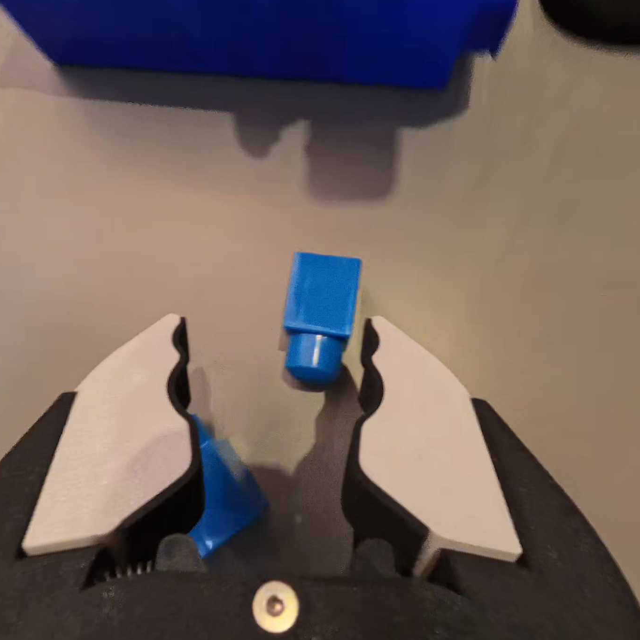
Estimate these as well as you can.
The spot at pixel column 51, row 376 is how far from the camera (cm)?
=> 19.5 cm
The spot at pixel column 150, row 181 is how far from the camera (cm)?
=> 22.8 cm
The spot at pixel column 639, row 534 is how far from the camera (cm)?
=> 17.8 cm
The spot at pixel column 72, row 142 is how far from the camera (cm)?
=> 23.6 cm
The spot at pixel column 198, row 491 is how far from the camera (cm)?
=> 7.0 cm
